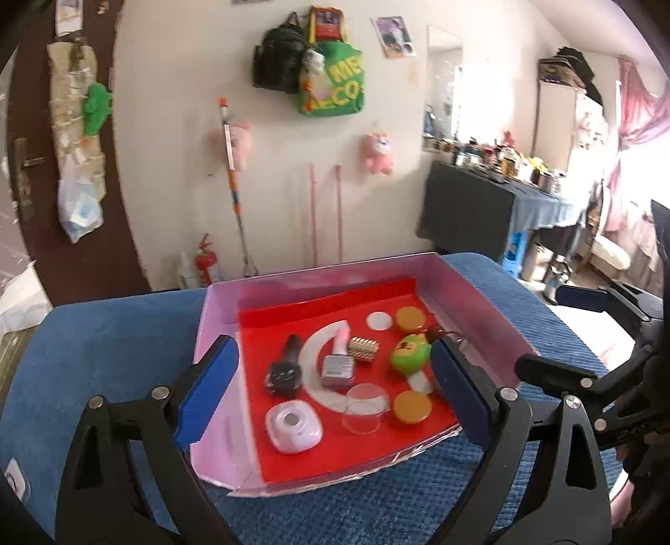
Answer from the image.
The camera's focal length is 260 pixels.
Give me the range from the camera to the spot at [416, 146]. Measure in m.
1.38
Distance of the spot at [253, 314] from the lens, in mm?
303
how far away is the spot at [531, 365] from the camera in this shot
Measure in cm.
10
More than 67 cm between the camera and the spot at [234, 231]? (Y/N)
Y
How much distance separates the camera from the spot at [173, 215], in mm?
1166
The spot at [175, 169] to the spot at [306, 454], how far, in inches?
52
